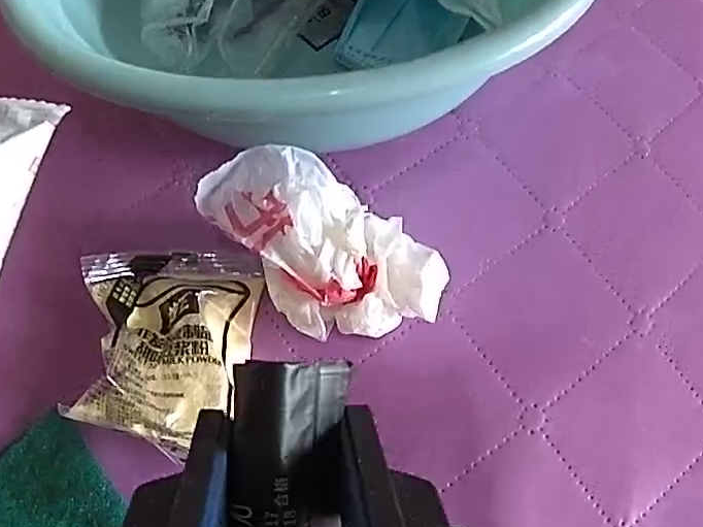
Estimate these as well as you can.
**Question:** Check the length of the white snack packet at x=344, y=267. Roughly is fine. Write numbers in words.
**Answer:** Nine centimetres

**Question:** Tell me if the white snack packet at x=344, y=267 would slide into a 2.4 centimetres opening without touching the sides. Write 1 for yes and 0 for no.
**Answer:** 0

